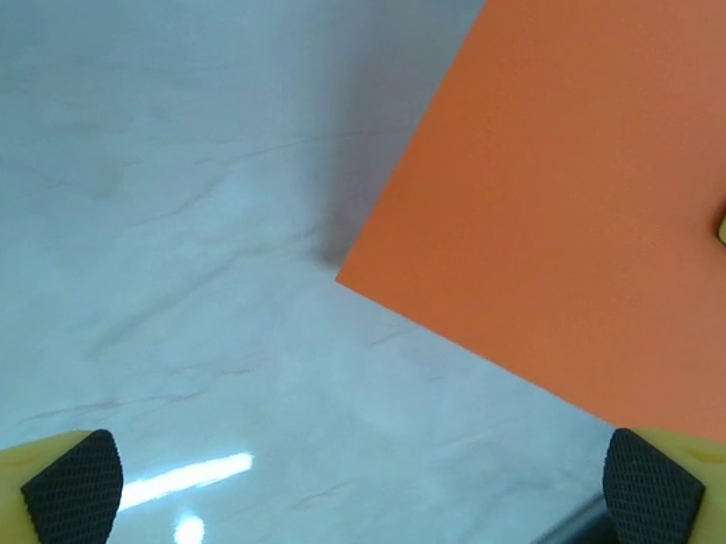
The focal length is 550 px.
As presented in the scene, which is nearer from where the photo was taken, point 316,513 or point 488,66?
point 488,66

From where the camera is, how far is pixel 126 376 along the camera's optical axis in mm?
180

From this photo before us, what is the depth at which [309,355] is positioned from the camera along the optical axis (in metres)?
0.235

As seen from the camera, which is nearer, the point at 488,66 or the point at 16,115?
the point at 16,115

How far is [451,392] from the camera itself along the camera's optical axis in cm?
30.9

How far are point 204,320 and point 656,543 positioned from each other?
0.157 meters

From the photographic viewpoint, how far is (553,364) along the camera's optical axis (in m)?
0.211

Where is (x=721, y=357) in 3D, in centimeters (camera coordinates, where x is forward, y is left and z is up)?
(20.6, -13.3, -3.2)

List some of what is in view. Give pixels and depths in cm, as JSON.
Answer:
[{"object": "sheet", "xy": [602, 178], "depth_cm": 19.1}]

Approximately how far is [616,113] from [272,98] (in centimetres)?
12.7

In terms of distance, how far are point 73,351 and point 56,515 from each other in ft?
0.341

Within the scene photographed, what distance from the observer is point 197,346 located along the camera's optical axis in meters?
0.198

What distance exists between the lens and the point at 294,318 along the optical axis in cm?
22.8

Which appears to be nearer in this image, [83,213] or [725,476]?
[725,476]

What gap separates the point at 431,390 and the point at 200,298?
14.7cm

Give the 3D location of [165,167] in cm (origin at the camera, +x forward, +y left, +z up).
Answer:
(18.6, 6.8, 3.6)

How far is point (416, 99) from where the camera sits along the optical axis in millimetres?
277

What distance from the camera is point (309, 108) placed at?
22.9 centimetres
